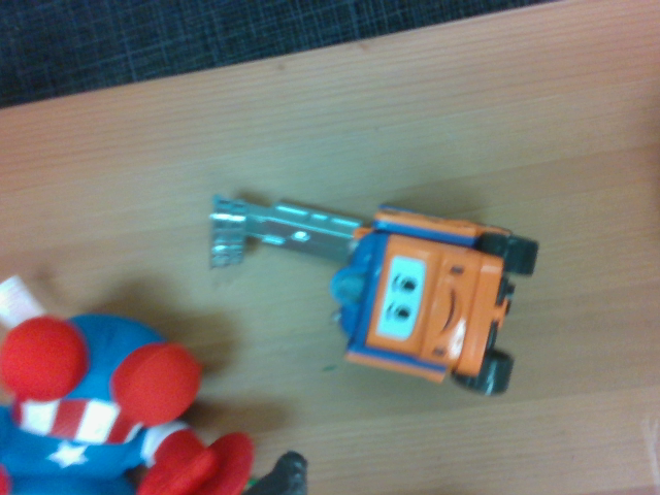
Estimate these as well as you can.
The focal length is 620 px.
Has the spot at (574, 451) got more than 17 inches of space between it and the camera? Answer yes or no.
Answer: No.
Estimate the camera's range to the spot at (254, 230). Answer in inches.
Answer: Approx. 10.6 inches.
Compute the depth of the spot at (465, 448) in camera coordinates. Answer in inches.
Answer: Approx. 10.6 inches.
how far is it the spot at (574, 451) to the spot at (465, 448)
Answer in inches.
Answer: Approx. 1.8 inches.
How far is the spot at (246, 160) from the spot at (548, 250) (inches)?
Answer: Approx. 5.3 inches.
I'd like the distance from the camera to the spot at (426, 387). Answer in inches.
Answer: Approx. 10.6 inches.
Say the depth of the spot at (548, 250). Answer in inches.
Answer: Approx. 10.4 inches.
What's the as-the-crow-flies distance from the spot at (576, 427) to the spot at (426, 387) (inches)?
Answer: Approx. 2.5 inches.
